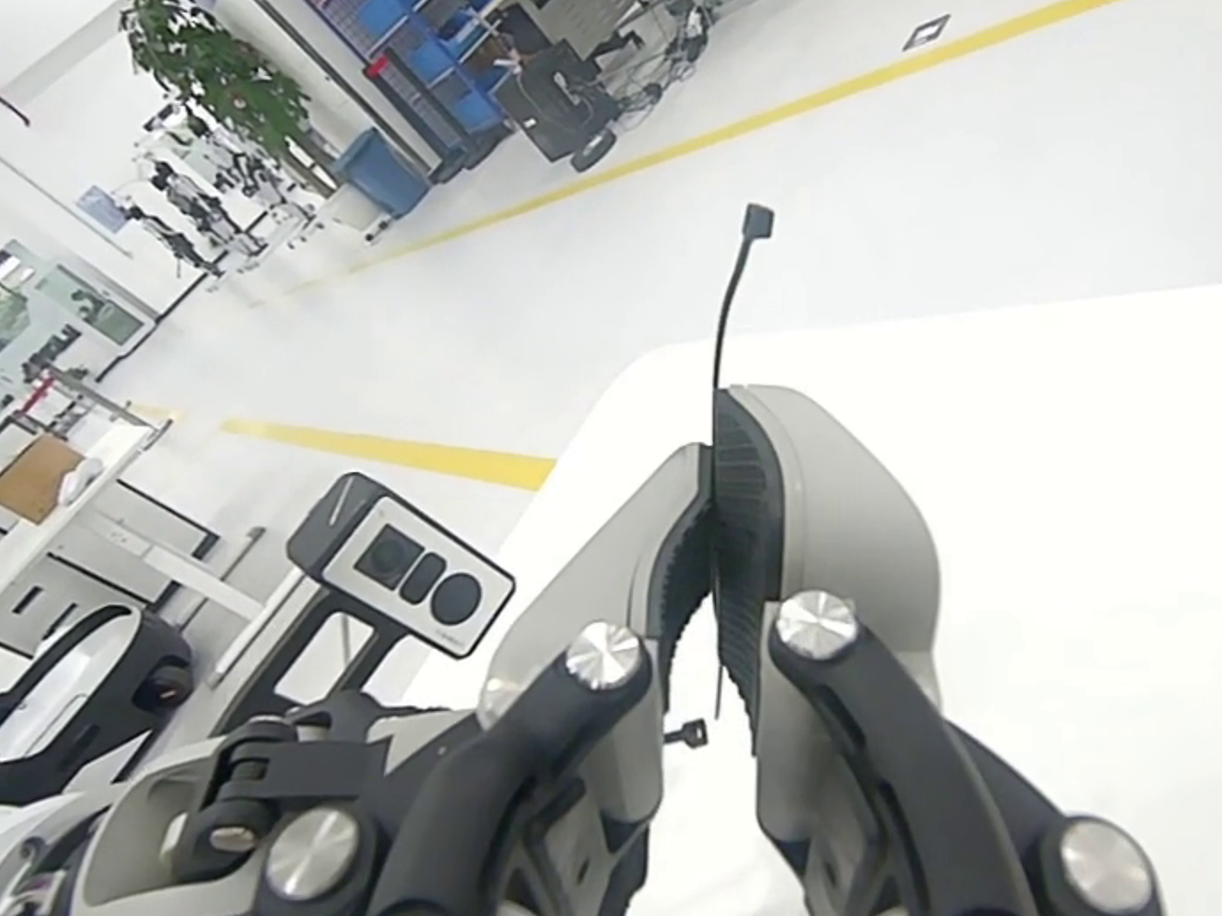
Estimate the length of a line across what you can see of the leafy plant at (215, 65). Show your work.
True size ≈ 54.7 cm
Opposite edges: (183, 105), (238, 37)
Size in the image = sqrt((238 - 183)^2 + (105 - 37)^2) = 87 px
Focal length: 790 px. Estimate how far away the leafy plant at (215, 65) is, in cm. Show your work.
Distance from the camera = focal length * true size / size in the image = 790 * 54.7 / 87 = 496.7 cm
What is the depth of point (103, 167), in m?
5.624
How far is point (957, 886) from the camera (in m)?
0.065
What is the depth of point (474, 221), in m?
4.169
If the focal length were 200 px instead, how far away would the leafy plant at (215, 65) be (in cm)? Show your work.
Distance from the camera = focal length * true size / size in the image = 200 * 54.7 / 87 = 125.7 cm
